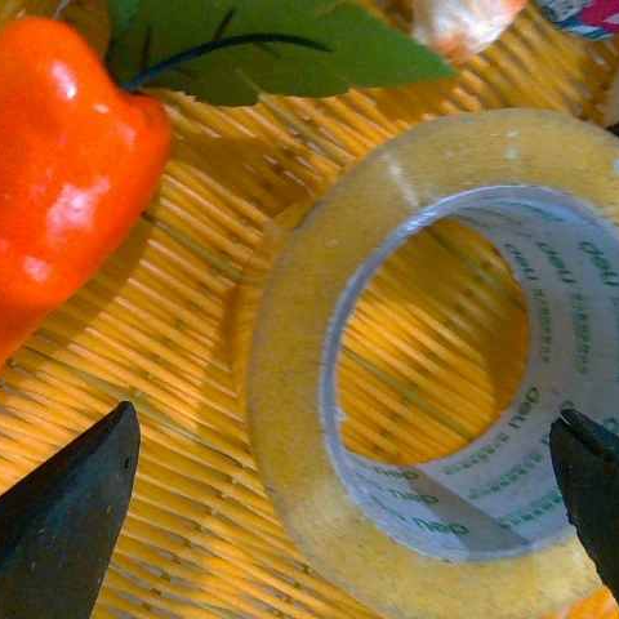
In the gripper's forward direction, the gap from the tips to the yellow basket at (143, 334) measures 4.2cm.
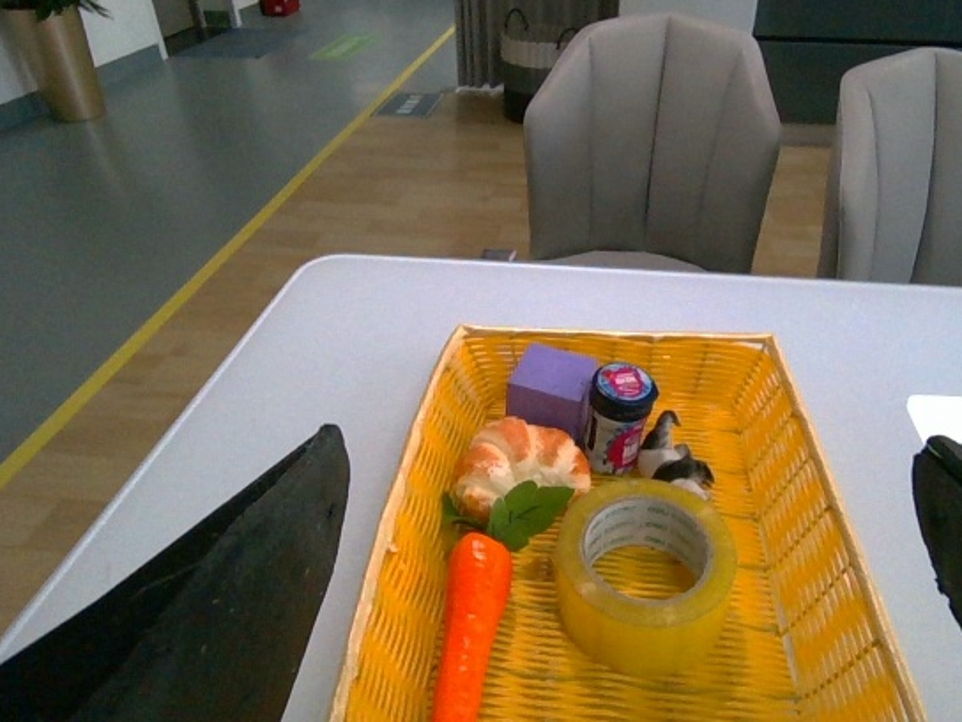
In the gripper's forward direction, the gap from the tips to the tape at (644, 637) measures 16.9cm.
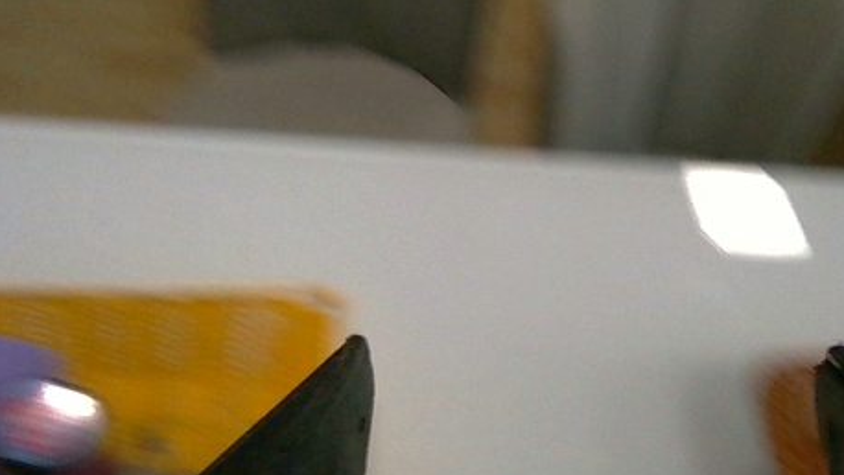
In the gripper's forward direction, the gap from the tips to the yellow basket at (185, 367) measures 25.5cm.
